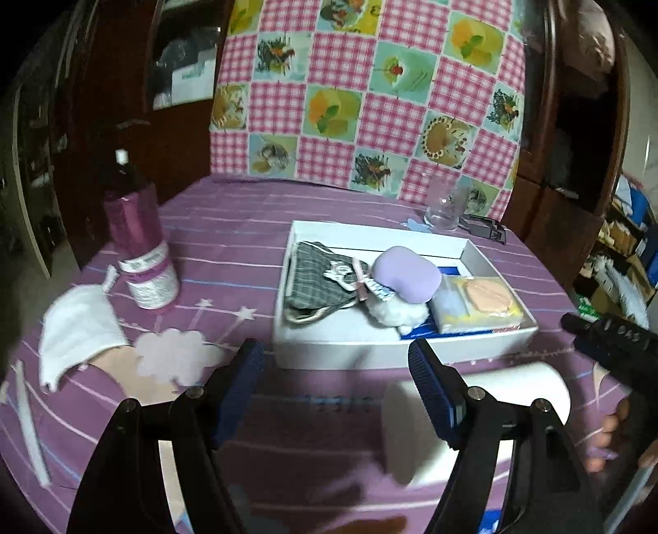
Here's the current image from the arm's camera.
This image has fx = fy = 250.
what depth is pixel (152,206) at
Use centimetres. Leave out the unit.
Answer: 17.6
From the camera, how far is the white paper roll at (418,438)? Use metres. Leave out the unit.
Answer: 0.101
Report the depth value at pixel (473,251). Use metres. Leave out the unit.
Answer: 0.339
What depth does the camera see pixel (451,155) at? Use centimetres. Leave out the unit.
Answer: 46.6
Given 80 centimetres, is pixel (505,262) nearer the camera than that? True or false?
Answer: true
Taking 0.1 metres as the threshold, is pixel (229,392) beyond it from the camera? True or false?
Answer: false
